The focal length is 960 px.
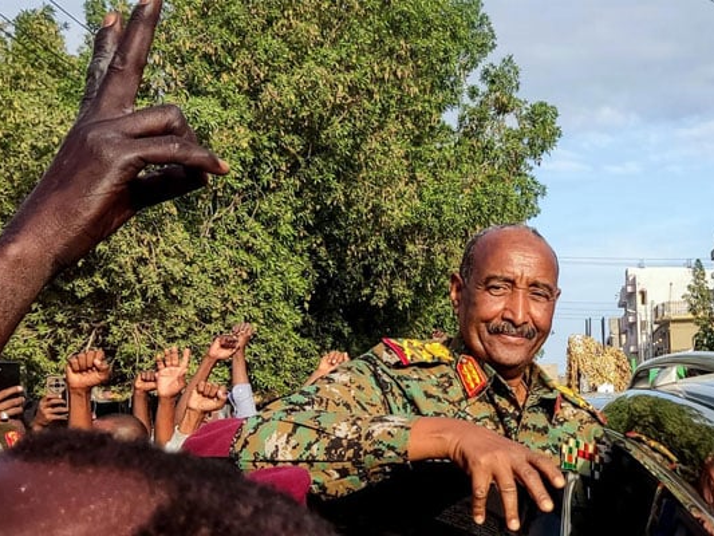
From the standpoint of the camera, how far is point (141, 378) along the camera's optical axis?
5576mm

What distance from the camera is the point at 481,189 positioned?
17.8m

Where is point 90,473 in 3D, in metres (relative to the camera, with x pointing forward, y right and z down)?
(0.53, -0.15, 0.11)

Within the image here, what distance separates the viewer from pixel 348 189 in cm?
1463

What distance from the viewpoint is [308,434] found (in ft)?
6.48

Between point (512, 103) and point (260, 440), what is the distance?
19105 mm

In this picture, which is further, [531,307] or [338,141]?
[338,141]

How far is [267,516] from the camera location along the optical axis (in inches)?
21.1

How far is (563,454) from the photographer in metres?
2.31

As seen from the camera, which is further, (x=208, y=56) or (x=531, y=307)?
(x=208, y=56)

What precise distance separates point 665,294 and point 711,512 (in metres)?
80.0

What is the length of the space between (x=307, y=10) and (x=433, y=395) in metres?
12.3

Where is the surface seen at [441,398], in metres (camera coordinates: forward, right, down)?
(2.37, 0.21, 0.32)

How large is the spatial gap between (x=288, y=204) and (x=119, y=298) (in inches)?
117

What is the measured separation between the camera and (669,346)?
6054cm

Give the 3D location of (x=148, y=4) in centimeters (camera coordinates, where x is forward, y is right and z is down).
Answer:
(144, -31, -40)

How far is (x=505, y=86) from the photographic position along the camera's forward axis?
20694 mm

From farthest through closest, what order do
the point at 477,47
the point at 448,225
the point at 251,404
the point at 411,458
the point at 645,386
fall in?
1. the point at 477,47
2. the point at 448,225
3. the point at 251,404
4. the point at 645,386
5. the point at 411,458

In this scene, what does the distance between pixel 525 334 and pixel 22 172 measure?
1169 centimetres

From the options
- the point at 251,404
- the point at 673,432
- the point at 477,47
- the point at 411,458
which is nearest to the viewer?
the point at 411,458

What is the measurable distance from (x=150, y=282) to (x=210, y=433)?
10.9m

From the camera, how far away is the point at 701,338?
1485 inches

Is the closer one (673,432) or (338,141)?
(673,432)
